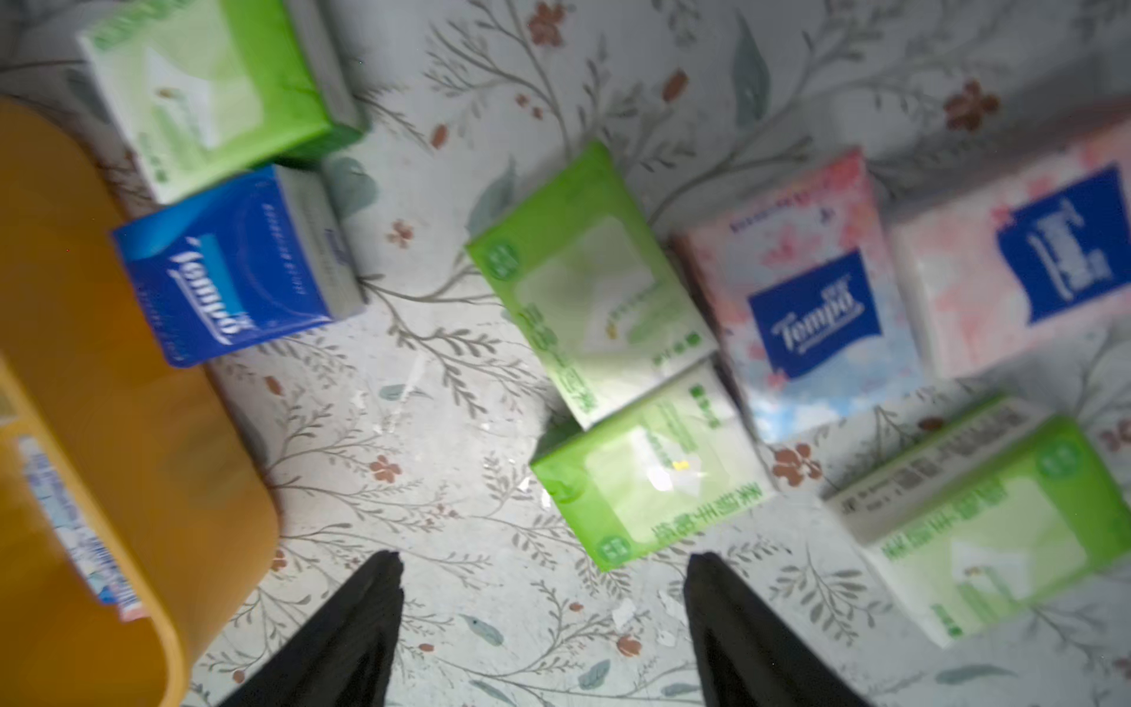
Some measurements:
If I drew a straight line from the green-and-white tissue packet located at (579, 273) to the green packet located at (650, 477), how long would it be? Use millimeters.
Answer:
About 73 millimeters.
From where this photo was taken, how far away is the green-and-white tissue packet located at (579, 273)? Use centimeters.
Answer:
The camera is 13.0 centimeters from the green-and-white tissue packet located at (579, 273).
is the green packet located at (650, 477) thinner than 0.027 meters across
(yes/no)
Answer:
No.
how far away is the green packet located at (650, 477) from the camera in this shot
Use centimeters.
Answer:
Close to 14.4 centimeters.
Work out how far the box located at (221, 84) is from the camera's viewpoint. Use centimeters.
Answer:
Its depth is about 12.7 centimeters.
